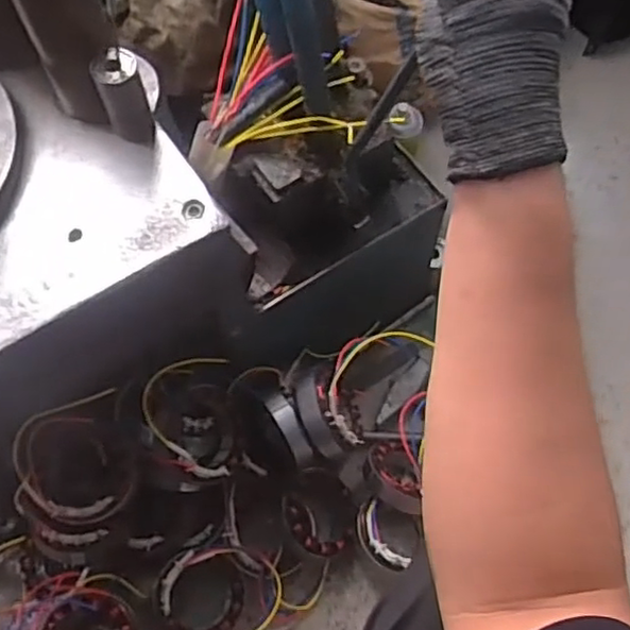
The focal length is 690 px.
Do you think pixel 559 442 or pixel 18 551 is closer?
pixel 559 442

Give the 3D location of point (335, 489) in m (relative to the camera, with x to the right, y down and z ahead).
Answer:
(0.028, 0.239, 0.916)

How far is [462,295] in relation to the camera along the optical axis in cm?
35.5

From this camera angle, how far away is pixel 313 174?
75.5 centimetres

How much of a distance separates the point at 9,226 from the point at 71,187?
0.209 feet

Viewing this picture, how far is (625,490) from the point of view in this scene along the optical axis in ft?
3.183

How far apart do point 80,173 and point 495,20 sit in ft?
1.461

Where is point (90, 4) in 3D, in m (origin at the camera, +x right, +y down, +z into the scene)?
(-0.173, -0.239, 0.573)

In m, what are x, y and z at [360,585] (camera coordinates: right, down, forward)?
(0.061, 0.361, 0.878)

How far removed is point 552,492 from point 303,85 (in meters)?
0.491

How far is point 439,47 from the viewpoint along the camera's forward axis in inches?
12.32

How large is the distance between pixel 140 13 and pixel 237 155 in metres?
0.196

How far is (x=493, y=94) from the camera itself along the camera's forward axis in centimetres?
31.0

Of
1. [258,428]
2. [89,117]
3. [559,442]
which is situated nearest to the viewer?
[559,442]

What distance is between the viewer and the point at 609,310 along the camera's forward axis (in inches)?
43.12

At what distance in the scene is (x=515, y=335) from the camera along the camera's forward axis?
340 mm

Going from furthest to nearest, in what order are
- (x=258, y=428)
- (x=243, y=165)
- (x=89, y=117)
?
1. (x=258, y=428)
2. (x=243, y=165)
3. (x=89, y=117)

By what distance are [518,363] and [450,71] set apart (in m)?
0.141

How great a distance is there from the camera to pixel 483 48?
305 millimetres

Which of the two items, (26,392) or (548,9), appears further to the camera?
(26,392)

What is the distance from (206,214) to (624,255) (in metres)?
0.891

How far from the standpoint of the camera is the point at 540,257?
1.090 feet

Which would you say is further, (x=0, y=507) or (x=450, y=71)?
(x=0, y=507)
